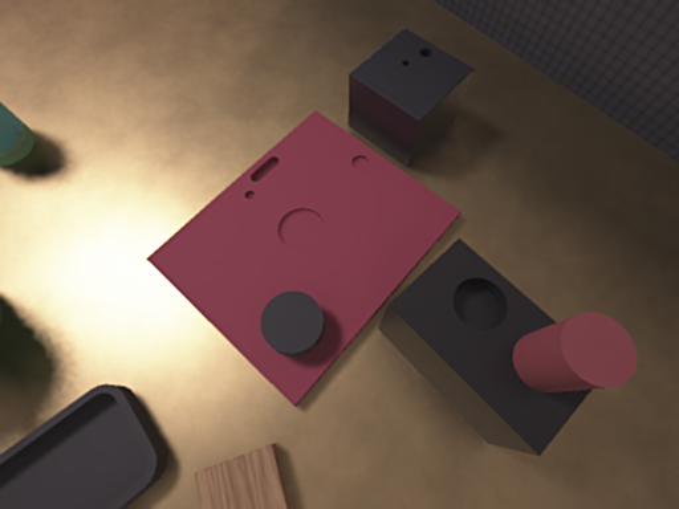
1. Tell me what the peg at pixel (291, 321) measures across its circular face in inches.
1.7
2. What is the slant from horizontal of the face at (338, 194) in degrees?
0
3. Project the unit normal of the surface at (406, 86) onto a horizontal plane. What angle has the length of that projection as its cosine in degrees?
90
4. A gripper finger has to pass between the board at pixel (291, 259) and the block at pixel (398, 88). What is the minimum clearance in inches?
0.4
